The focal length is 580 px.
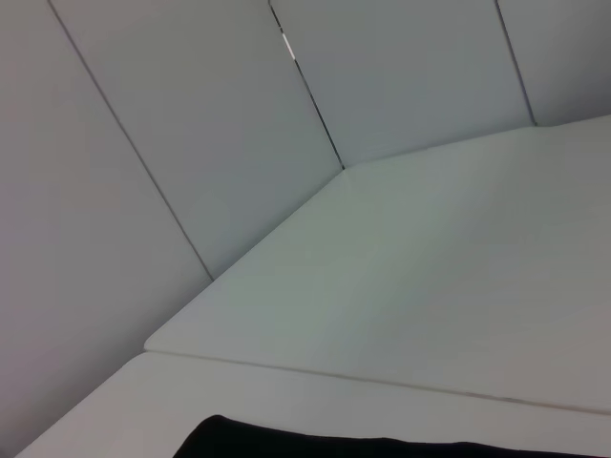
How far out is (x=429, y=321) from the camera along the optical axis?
1.871 ft

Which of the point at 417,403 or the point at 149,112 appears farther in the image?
the point at 149,112

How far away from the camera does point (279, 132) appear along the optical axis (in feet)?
3.51

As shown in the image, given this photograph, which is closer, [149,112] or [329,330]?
[329,330]

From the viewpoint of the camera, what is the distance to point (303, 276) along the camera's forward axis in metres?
0.81

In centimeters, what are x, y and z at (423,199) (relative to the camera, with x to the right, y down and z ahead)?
(16.6, -4.5, 85.4)

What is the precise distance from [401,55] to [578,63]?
274mm

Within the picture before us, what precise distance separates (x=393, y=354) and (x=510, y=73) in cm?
54.1

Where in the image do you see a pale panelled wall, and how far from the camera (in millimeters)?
(190, 115), 947 millimeters

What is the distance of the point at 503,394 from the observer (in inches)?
17.39

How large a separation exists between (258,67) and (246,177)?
0.20 meters

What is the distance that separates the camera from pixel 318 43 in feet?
3.43

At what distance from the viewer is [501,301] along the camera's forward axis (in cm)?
54.8

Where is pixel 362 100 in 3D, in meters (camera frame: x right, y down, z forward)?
(0.094, -0.239, 1.064)

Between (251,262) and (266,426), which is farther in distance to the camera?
(251,262)

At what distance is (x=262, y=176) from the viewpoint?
1045mm

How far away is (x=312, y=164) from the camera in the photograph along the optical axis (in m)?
1.13

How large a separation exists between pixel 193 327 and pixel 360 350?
0.32 m
